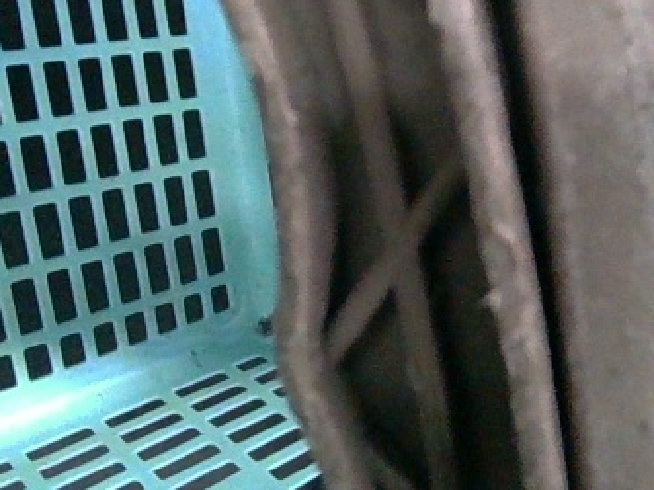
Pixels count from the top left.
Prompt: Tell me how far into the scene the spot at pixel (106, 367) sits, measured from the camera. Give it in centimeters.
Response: 33.8 centimeters

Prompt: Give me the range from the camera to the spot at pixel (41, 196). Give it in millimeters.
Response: 313 millimeters

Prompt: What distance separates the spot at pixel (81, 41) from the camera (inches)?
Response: 12.2 inches

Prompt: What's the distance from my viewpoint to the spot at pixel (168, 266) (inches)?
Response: 13.7 inches

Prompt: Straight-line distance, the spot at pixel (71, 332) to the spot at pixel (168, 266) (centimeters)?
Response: 4.7 centimeters

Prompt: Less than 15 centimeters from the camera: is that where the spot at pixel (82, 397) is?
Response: Nope

